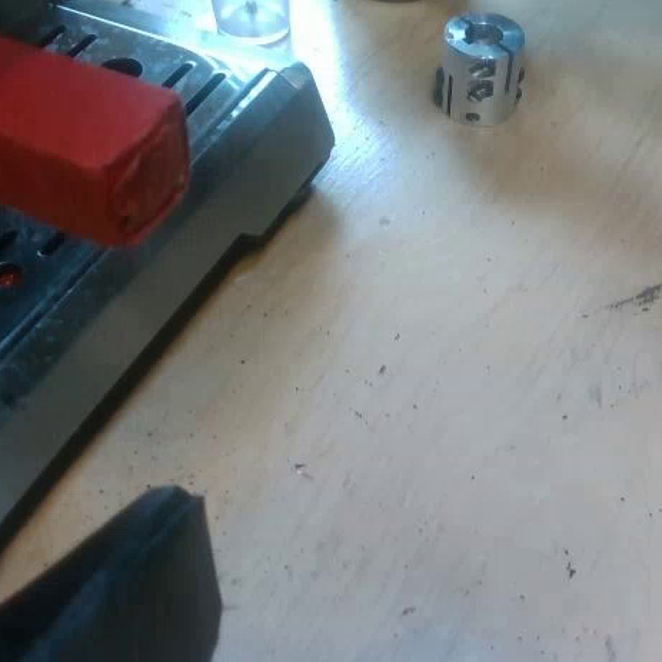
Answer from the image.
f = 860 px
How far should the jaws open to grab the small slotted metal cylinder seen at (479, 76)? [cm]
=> 4.2
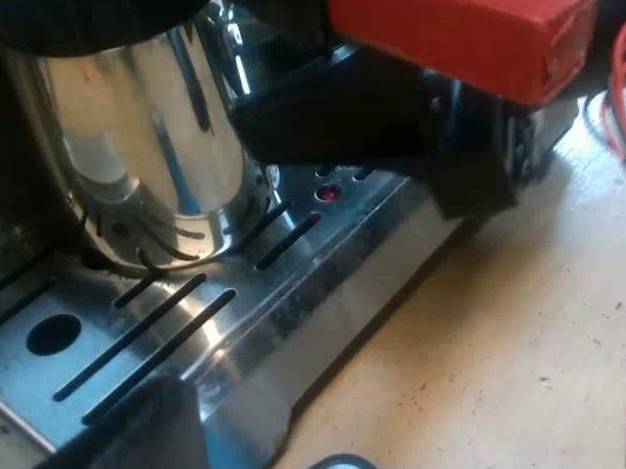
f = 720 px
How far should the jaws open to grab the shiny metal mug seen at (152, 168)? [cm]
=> 6.8
